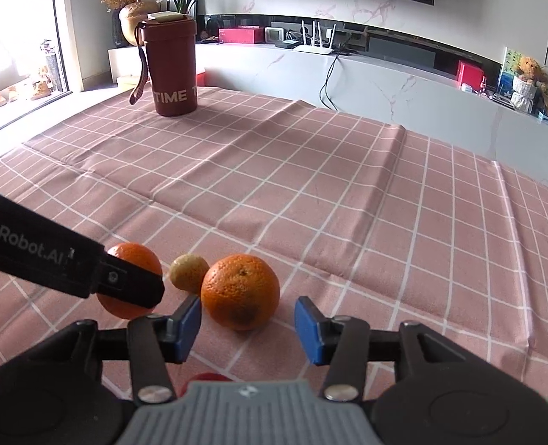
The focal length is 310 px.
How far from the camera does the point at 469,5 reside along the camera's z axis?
1.118 meters

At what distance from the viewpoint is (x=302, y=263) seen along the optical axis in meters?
0.232

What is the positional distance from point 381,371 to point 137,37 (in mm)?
491

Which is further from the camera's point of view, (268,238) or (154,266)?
(268,238)

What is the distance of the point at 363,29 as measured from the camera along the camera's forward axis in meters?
1.505

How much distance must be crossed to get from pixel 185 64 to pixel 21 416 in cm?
47.7

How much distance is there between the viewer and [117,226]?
255mm

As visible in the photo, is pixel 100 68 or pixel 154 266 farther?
pixel 100 68

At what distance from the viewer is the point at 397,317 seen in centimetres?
19.6

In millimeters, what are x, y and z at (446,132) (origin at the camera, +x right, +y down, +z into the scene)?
(874, -450, 1386)

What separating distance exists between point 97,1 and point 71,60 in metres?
0.545

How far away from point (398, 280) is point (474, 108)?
148.5 cm

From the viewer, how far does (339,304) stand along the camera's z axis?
205 mm

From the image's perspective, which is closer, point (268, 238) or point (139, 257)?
point (139, 257)

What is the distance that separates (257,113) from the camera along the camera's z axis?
46.5 centimetres

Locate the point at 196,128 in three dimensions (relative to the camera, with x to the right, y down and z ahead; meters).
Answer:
(-0.106, -0.132, 0.420)

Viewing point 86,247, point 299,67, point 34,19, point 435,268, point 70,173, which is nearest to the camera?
point 86,247

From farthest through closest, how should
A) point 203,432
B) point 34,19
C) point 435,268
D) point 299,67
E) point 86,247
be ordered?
point 34,19 → point 299,67 → point 435,268 → point 86,247 → point 203,432

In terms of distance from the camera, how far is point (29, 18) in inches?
78.38

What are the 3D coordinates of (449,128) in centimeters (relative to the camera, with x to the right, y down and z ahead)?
(88.7, -46.7, 136.9)

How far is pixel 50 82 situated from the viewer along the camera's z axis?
2.221 metres

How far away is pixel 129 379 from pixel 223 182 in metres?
0.208

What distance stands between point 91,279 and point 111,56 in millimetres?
2656
